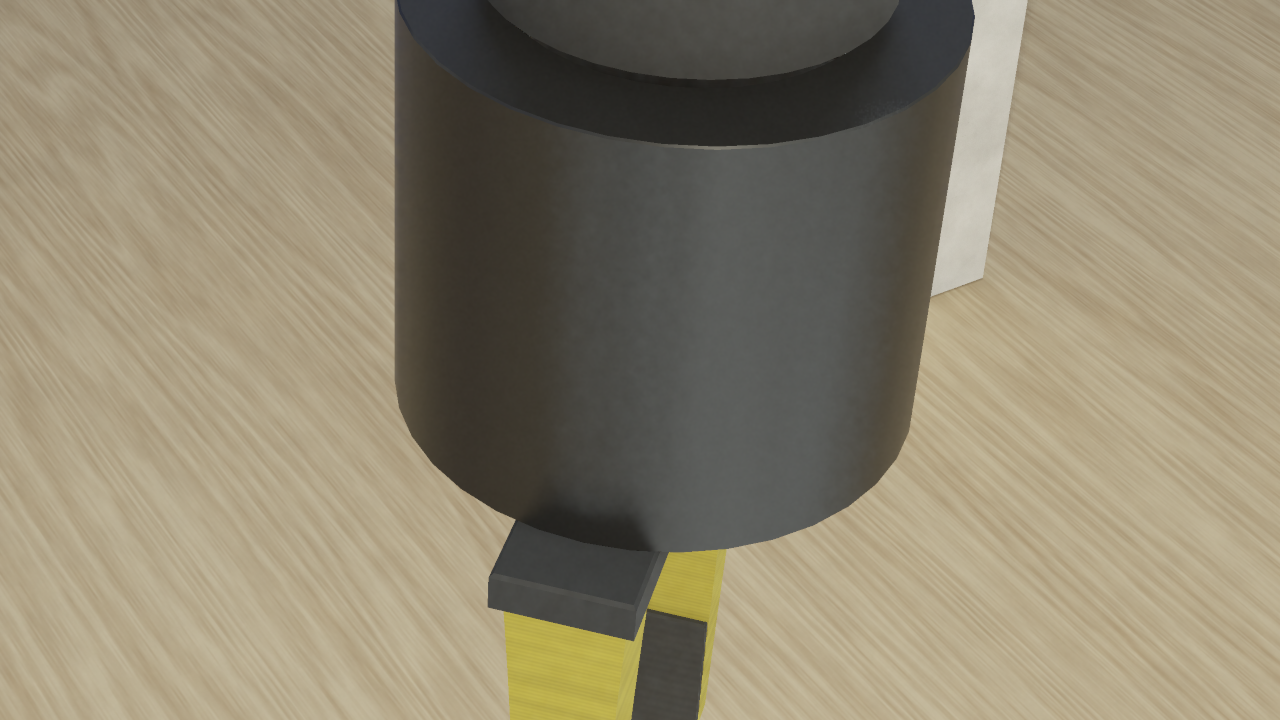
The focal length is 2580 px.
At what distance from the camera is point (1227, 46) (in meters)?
2.56

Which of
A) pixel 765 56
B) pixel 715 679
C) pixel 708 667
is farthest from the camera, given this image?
pixel 715 679

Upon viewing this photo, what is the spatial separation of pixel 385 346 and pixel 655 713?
1.69 meters

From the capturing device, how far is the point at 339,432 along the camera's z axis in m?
2.01

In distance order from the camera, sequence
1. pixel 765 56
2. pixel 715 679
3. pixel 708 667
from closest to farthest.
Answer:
1. pixel 765 56
2. pixel 708 667
3. pixel 715 679

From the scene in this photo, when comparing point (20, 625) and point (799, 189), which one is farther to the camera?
point (20, 625)

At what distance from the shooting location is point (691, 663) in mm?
415

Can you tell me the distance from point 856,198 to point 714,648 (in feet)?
5.12

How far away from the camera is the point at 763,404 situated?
0.31 m

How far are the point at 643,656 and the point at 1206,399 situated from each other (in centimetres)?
174.7

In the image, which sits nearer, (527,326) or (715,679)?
(527,326)

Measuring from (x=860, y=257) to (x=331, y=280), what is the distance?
189.3 centimetres

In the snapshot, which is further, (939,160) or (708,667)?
(708,667)

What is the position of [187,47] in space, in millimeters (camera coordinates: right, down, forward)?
(-432, -298, 2461)

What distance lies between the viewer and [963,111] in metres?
2.08

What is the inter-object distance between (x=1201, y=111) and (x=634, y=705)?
2129 millimetres

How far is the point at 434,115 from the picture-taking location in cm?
29.8

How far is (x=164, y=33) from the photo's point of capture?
2479mm

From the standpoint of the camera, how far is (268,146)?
2330 mm

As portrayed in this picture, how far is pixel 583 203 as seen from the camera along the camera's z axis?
0.949 feet

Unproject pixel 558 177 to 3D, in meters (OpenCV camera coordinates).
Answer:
(-0.009, -0.020, 0.288)

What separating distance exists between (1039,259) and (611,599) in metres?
1.97

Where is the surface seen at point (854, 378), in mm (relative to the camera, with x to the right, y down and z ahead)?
(26, 2, 313)
